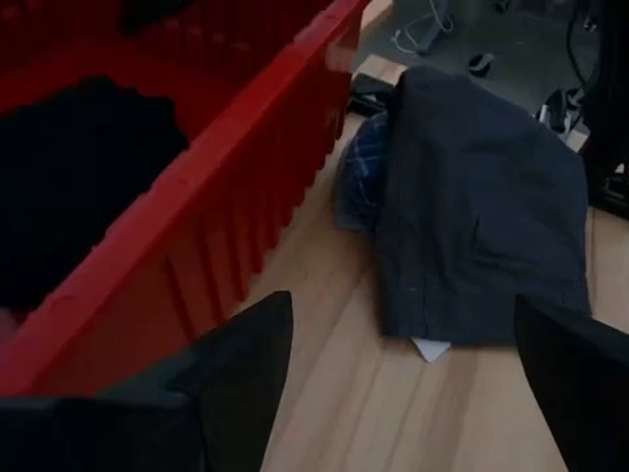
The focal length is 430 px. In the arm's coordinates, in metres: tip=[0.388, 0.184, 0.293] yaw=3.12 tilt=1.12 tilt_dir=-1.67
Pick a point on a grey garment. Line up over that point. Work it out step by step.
Grey garment: pixel (478, 210)
Spot straight below the gripper: below the image
Error right in the image: about 0.120 m
Error up in the image: about 0.237 m
Image right, in the arm's axes = (cos(yaw), sin(yaw)) = (cos(3.12), sin(3.12)) = (-1.000, 0.022)
Image up, in the arm's axes = (-sin(yaw), cos(yaw)) = (-0.022, -1.000)
Move = error right * image right + error up * image up = 0.120 * (-1.000, 0.022) + 0.237 * (-0.022, -1.000) = (-0.125, -0.234) m
New position = tip + move = (0.388, 0.184) + (-0.125, -0.234) = (0.263, -0.050) m
Distance to move = sqrt((-0.125)^2 + (-0.234)^2) = 0.265 m
Already lined up (within 0.02 m)? 0.265 >= 0.02, so no
